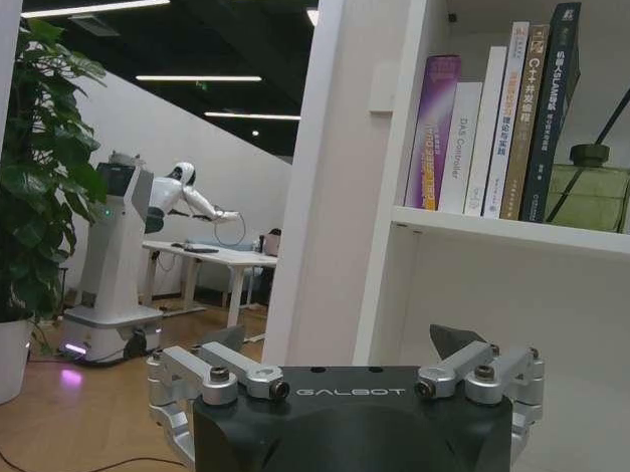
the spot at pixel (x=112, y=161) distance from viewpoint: 95.6 in.
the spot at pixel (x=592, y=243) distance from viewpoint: 15.1 in.
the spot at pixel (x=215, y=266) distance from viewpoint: 170.9 in.
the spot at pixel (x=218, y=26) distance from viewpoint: 187.6 in.
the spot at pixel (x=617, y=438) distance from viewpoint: 22.1 in.
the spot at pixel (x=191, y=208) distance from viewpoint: 111.5 in.
